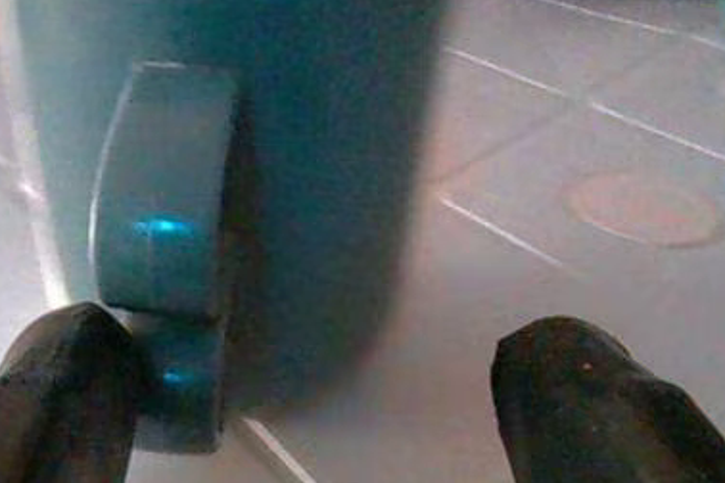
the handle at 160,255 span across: 1.6 cm
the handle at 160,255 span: 5.1 cm
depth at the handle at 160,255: 8.8 cm
